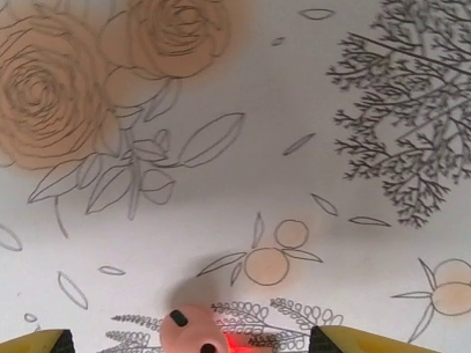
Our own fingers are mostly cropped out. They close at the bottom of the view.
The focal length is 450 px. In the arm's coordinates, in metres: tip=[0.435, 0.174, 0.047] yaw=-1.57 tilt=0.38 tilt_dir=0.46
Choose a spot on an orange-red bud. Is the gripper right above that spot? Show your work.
Orange-red bud: at (213, 342)
Spot straight below the gripper: (204, 314)
Error right in the image ≈ 0.002 m
Error up in the image ≈ -0.005 m
Image right, in the arm's axes = (cos(yaw), sin(yaw)) = (cos(-1.57), sin(-1.57)) = (0.001, -1.000)
Image up, in the arm's axes = (-sin(yaw), cos(yaw)) = (1.000, 0.001)
Move = error right × image right + error up × image up = 0.002 × (0.001, -1.000) + (-0.005) × (1.000, 0.001) = (-0.005, -0.002) m
Goal = tip + move = (0.435, 0.174) + (-0.005, -0.002) = (0.430, 0.172) m
Length of the move = √((-0.005)² + (-0.002)²) = 0.005 m
Lined up (within 0.02 m)? 0.005 < 0.02, so yes
